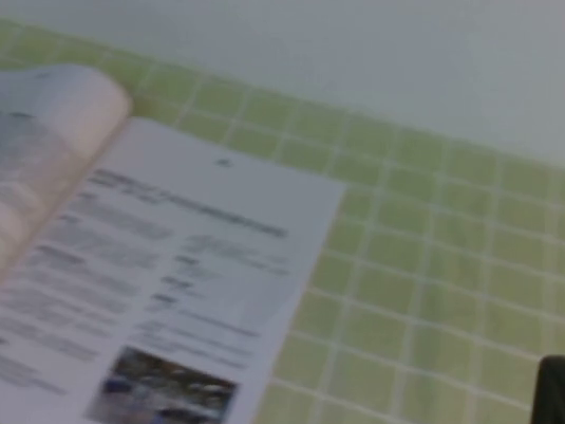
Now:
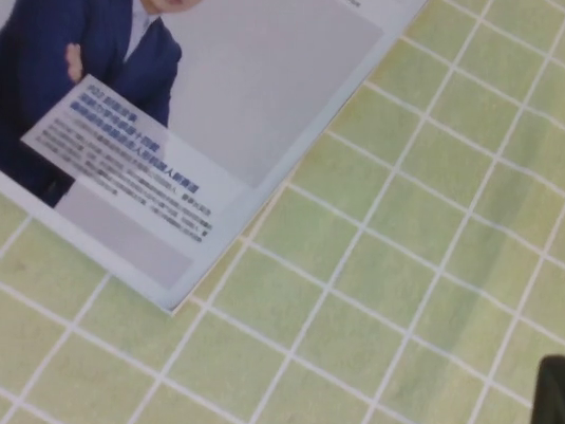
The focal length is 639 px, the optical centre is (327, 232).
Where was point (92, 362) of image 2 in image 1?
out of view
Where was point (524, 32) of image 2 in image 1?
[405, 223]
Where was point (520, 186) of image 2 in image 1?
[428, 336]
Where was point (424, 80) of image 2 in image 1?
[336, 272]
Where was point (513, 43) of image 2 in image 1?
[399, 232]
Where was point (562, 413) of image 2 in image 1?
on the gripper
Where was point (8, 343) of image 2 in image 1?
out of view
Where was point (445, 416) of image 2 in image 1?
out of view
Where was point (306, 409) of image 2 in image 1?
out of view
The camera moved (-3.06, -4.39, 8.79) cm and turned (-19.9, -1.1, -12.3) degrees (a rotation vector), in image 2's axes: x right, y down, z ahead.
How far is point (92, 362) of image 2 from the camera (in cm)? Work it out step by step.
Same point in image 1: out of view, so can't triangulate
Depth by eye ~ 30.4 cm
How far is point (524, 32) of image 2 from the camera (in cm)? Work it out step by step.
Same point in image 1: (405, 223)
Lens distortion: small
With the camera's turn undone = (405, 223) rotated by (19.9, 1.1, 12.3) degrees = (448, 12)
Parallax in x = 448 - 524 = -76 px
Pixels from centre = 448 - 327 = 121 px
Depth = (focal length * move right - pixels from centre * move ahead) / parallax = (639 * (-3.06) - 121 * 8.79) / (-76) = (-1955.34 - 1063.59) / (-76) = -3018.93 / (-76) = 39.7 cm
